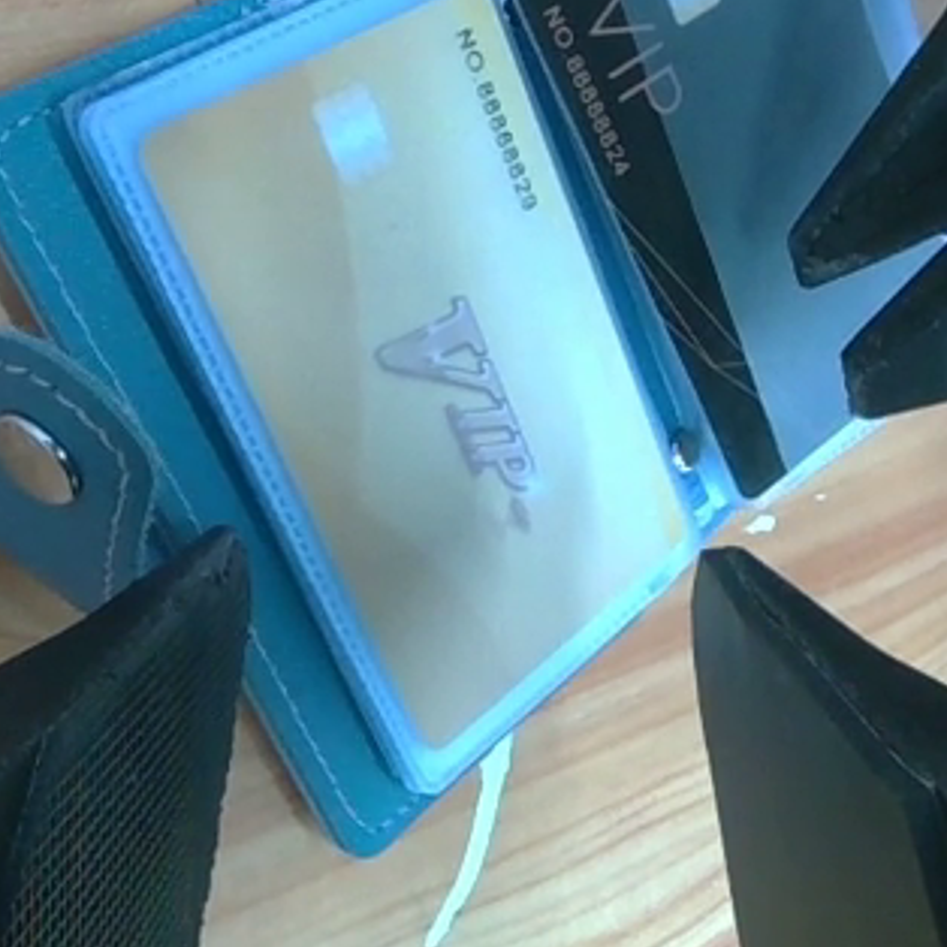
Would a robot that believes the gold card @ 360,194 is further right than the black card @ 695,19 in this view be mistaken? yes
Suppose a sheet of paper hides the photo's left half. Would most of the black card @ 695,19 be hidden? no
